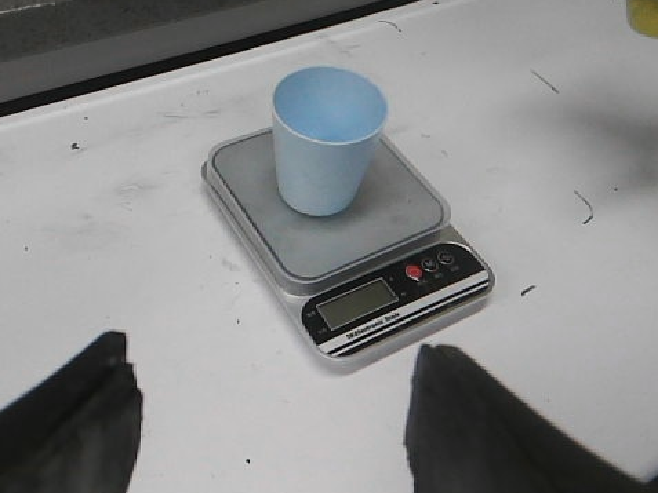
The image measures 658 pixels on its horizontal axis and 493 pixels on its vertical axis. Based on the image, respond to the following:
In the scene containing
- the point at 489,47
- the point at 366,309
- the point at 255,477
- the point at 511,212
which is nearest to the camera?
the point at 255,477

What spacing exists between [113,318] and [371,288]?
0.175m

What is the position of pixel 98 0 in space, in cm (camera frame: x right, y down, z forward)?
(-18.1, -19.4, 52.2)

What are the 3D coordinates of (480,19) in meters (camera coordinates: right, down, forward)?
(0.161, -0.242, 0.729)

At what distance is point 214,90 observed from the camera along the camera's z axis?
0.608 meters

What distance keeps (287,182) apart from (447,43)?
326mm

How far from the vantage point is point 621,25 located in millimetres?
751

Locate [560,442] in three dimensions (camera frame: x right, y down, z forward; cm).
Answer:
(2.8, 2.4, 8.7)

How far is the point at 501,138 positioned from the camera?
611 mm

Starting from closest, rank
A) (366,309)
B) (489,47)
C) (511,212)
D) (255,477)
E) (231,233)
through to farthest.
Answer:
(255,477) → (366,309) → (231,233) → (511,212) → (489,47)

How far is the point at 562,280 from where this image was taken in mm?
515

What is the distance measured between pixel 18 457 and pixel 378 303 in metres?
0.385

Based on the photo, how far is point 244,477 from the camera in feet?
1.289

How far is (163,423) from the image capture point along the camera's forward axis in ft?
1.333

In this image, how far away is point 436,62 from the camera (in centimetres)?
67.2

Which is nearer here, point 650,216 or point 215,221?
point 215,221

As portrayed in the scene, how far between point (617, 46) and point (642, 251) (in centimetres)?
28.4

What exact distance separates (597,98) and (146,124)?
423mm

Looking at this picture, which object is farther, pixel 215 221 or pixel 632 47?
pixel 632 47

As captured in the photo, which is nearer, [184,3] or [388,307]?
[388,307]

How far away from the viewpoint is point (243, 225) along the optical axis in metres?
0.472

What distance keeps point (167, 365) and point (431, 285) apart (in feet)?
0.605

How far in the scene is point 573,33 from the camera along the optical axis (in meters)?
0.730
